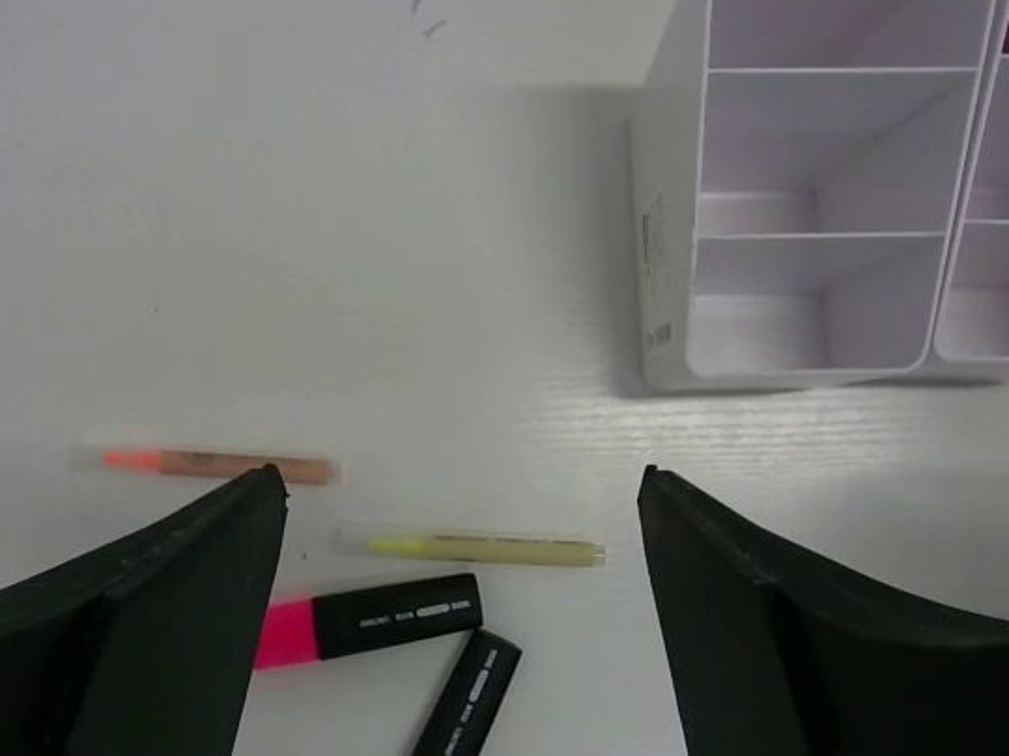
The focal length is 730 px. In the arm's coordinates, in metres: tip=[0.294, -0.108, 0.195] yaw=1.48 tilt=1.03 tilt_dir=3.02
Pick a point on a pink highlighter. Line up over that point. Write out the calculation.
Pink highlighter: pixel (322, 628)
Where the gripper would land: (454, 499)
Offset right in the image ≈ -0.057 m
Offset up in the image ≈ -0.054 m
Image right, in the arm's axes = (cos(yaw), sin(yaw)) = (cos(1.48), sin(1.48)) = (0.091, 0.996)
Image up, in the arm's axes = (-sin(yaw), cos(yaw)) = (-0.996, 0.091)
Move = offset right * image right + offset up * image up = -0.057 * (0.091, 0.996) + (-0.054) * (-0.996, 0.091) = (0.049, -0.062) m
Goal = tip + move = (0.294, -0.108) + (0.049, -0.062) = (0.343, -0.170) m
Length of the move = sqrt(0.049^2 + (-0.062)^2) = 0.079 m
Already lined up (within 0.02 m)? 0.079 >= 0.02, so no
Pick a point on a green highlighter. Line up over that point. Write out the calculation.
Green highlighter: pixel (451, 743)
Where the gripper would land: (454, 499)
Offset right in the image ≈ -0.002 m
Offset up in the image ≈ -0.105 m
Image right, in the arm's axes = (cos(yaw), sin(yaw)) = (cos(1.48), sin(1.48)) = (0.091, 0.996)
Image up, in the arm's axes = (-sin(yaw), cos(yaw)) = (-0.996, 0.091)
Move = offset right * image right + offset up * image up = -0.002 * (0.091, 0.996) + (-0.105) * (-0.996, 0.091) = (0.104, -0.012) m
Goal = tip + move = (0.294, -0.108) + (0.104, -0.012) = (0.398, -0.120) m
Length of the move = sqrt(0.104^2 + (-0.012)^2) = 0.105 m
Already lined up (within 0.02 m)? 0.105 >= 0.02, so no
